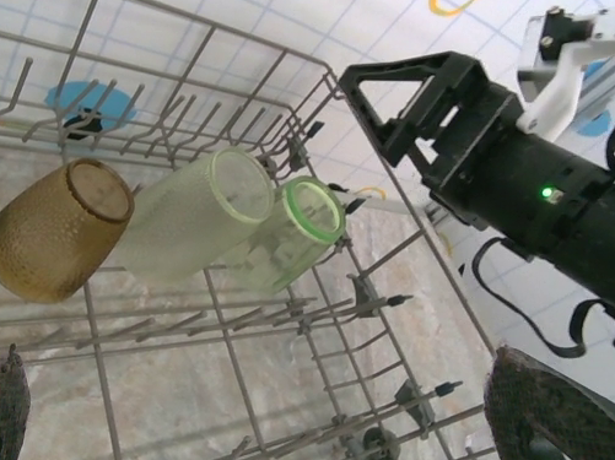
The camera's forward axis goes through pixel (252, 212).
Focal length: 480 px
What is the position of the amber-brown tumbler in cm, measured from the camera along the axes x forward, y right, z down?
(28.4, -11.8, 1.4)
